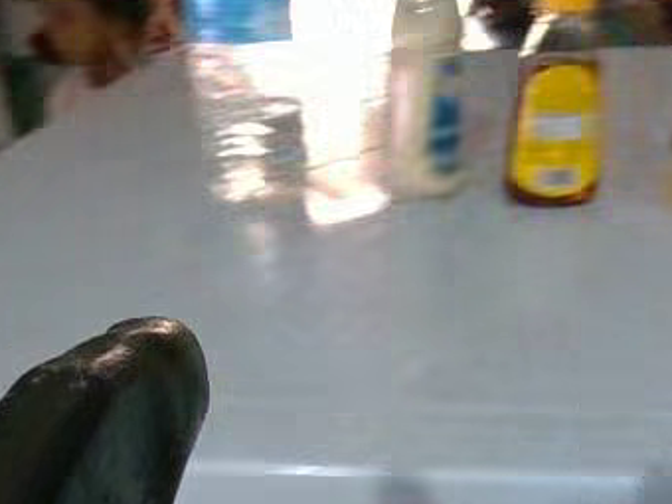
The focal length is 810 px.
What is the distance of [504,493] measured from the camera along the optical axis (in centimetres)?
24.3

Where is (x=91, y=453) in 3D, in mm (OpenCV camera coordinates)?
(-21, 17, 70)

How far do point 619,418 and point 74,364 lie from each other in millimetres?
228

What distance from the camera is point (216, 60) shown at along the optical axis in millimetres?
444

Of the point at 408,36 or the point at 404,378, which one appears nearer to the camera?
the point at 404,378

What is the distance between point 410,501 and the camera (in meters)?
0.249

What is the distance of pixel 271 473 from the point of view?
255mm

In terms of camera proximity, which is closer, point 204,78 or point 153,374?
point 153,374

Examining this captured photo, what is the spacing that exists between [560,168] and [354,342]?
186 mm

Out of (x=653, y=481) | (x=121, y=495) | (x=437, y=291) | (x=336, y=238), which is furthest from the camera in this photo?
(x=336, y=238)

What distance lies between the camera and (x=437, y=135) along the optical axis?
458mm

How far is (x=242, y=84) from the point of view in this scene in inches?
17.65

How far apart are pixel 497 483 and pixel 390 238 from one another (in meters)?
0.202

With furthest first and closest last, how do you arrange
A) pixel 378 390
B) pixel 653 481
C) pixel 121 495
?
pixel 378 390, pixel 653 481, pixel 121 495

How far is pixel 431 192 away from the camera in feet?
1.536

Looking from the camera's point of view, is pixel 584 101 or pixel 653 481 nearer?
pixel 653 481

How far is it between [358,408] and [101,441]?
216mm

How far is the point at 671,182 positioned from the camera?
459mm

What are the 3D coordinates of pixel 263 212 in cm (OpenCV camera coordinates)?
(-4.0, -2.2, 47.0)

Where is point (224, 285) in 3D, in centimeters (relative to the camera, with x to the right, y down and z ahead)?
(-5.2, 1.6, 38.4)

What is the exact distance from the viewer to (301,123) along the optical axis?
475 millimetres

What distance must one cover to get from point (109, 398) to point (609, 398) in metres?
0.239

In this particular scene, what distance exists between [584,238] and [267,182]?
18.1 centimetres
